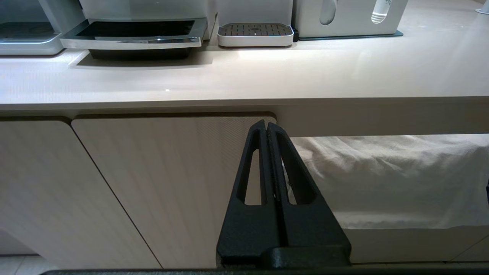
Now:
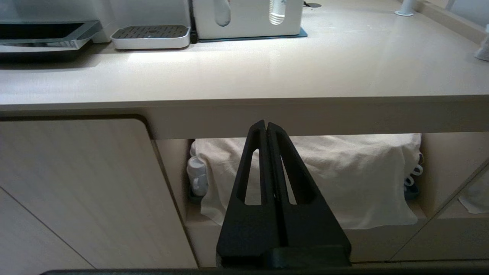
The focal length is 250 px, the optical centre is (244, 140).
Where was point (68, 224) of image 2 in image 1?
[155, 221]
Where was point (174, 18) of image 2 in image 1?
[272, 16]
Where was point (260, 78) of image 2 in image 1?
[387, 77]
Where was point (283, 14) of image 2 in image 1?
[385, 13]
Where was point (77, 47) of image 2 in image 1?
[199, 44]
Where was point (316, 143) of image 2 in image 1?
[396, 142]
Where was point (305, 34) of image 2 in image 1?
[401, 33]
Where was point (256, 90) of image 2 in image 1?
[390, 88]
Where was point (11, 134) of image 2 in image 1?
[142, 131]
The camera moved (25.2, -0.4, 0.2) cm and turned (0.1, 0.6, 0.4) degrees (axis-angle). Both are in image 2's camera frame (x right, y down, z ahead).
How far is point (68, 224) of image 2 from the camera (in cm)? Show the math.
In image 1: (155, 221)
Lens distortion: small
Without the rotation = (155, 221) rotated by (-0.1, -0.6, -0.4) degrees = (153, 222)
Disparity in x = 153 - 68 = 85 px
Pixels from centre = 153 - 244 = -91 px
Depth = (focal length · move right - pixels from centre · move ahead) / disparity = (250 · 25.2 - (-91) · 0.2) / 85 = (6300 - (-18.2)) / 85 = 6318.2 / 85 = 74.3 cm
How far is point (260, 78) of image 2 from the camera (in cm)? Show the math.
In image 1: (387, 77)
Lens distortion: small
Without the rotation = (387, 77) rotated by (-0.1, -0.6, -0.4) degrees = (383, 77)
Disparity in x = 383 - 260 = 123 px
Pixels from centre = 383 - 244 = 139 px
Depth = (focal length · move right - pixels from centre · move ahead) / disparity = (250 · 25.2 - 139 · 0.2) / 123 = (6300 - 27.8) / 123 = 6272.2 / 123 = 51.0 cm
